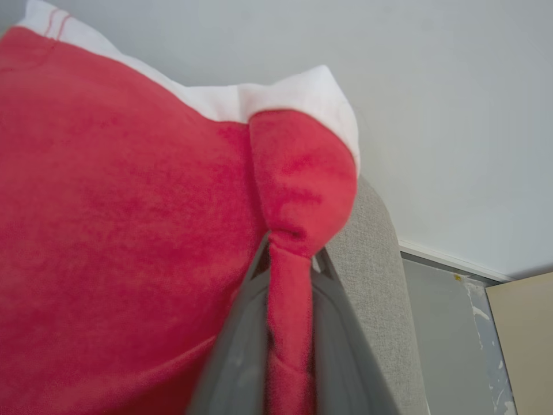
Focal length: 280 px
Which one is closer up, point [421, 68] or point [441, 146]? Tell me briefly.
It's point [421, 68].
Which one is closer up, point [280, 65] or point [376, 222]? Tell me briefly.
It's point [376, 222].
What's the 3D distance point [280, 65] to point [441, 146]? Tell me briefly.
Straight line: 26 cm.
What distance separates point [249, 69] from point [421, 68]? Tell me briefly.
That's roughly 19 cm.
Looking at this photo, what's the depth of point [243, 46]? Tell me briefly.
Looks like 29 cm.
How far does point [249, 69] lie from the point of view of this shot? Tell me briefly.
It's roughly 31 cm from the lens.
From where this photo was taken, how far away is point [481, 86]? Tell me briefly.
31 cm, roughly.
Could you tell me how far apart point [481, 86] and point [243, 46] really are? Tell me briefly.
Around 27 cm.
